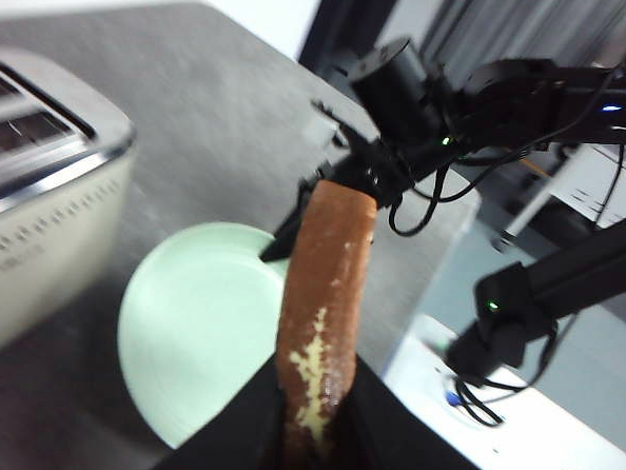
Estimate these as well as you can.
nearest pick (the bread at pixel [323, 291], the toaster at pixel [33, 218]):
The bread
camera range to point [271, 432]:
8 centimetres
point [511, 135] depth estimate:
39 centimetres
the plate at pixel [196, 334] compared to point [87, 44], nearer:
The plate at pixel [196, 334]
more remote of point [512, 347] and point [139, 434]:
Point [512, 347]
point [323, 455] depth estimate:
8 centimetres
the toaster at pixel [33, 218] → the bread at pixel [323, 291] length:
30 centimetres
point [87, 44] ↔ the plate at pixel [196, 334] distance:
62 centimetres
